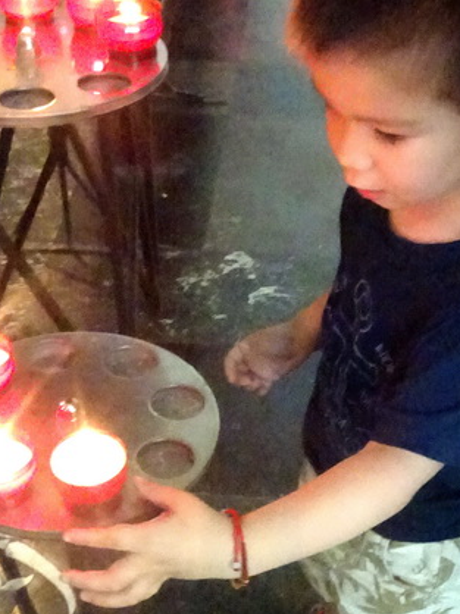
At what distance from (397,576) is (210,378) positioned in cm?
97

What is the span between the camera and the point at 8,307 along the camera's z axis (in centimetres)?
220

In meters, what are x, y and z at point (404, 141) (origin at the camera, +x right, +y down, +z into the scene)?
(0.14, -0.13, 0.80)

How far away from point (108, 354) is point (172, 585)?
64 cm

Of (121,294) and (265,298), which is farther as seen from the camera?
(265,298)

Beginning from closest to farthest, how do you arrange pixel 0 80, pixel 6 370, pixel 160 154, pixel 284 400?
pixel 6 370
pixel 0 80
pixel 284 400
pixel 160 154

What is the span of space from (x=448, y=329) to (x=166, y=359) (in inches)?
12.9

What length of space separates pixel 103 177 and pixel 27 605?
681 millimetres

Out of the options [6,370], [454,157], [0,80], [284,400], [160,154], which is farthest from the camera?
[160,154]

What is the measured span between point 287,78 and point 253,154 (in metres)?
0.47

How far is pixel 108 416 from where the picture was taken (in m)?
1.01

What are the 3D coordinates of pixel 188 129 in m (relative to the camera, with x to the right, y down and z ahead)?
(-0.11, -0.49, 2.90)

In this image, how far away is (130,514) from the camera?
2.80 feet

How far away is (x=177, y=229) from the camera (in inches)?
98.4

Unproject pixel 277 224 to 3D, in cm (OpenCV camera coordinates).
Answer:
(12, -20, 254)

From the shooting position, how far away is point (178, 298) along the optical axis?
2272 millimetres

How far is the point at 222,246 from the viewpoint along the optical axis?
245cm

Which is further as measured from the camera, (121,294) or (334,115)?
(121,294)

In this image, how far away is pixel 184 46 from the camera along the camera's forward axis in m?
3.31

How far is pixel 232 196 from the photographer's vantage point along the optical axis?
2.63m

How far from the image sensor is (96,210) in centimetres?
255

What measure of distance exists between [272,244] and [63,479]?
166 centimetres

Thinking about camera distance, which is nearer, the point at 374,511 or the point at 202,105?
the point at 374,511
